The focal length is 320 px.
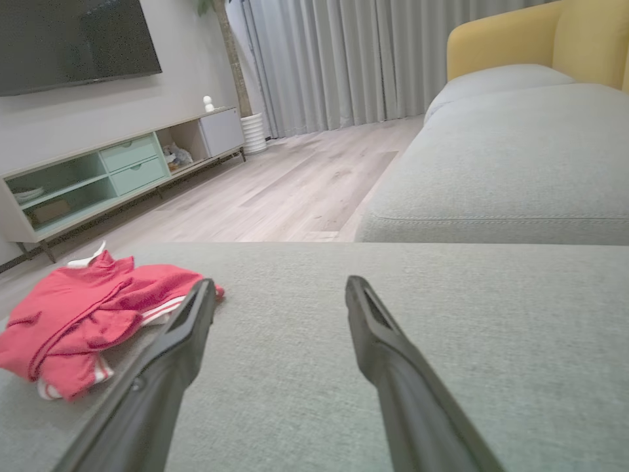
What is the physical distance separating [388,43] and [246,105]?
1434 millimetres

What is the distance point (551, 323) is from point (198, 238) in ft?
4.829

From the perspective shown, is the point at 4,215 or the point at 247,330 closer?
the point at 247,330

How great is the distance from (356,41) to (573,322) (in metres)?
3.623

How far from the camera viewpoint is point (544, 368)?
0.177 m

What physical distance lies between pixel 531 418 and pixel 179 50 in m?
3.303

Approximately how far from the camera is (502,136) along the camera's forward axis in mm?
664

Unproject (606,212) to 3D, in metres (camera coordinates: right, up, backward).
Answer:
(0.343, 0.027, -0.413)

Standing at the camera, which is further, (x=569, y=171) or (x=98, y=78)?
(x=98, y=78)

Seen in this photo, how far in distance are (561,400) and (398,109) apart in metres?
3.572

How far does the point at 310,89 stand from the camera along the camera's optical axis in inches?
142.33

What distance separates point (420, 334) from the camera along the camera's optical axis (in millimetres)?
212

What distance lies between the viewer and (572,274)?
0.839 ft

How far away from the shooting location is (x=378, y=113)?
11.421ft

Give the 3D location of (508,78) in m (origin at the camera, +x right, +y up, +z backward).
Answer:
(0.880, 0.716, -1.620)

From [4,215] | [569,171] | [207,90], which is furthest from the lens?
[207,90]

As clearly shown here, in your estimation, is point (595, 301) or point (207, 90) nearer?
point (595, 301)

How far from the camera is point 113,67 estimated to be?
2.113 metres

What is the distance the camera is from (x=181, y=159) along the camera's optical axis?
8.361 ft

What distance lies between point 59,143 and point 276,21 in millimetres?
2549

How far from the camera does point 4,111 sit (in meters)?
1.594

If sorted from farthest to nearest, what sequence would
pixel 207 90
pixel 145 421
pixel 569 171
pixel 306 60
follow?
pixel 306 60
pixel 207 90
pixel 569 171
pixel 145 421

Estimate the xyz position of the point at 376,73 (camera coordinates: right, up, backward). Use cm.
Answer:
(58.6, 156.4, -333.2)
